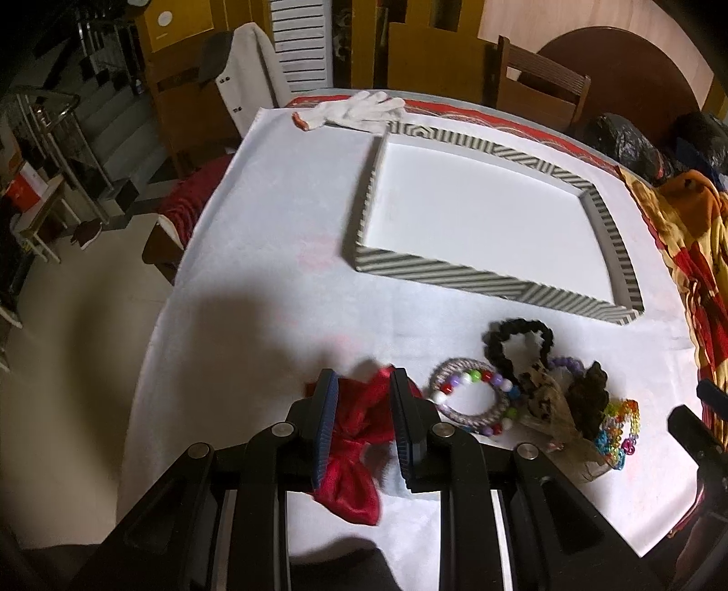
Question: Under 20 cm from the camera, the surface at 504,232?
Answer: No

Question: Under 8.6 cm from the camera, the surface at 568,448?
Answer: No

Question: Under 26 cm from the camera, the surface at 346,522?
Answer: Yes

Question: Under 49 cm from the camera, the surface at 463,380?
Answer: Yes

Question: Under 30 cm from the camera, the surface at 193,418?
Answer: Yes

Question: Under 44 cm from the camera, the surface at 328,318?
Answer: Yes

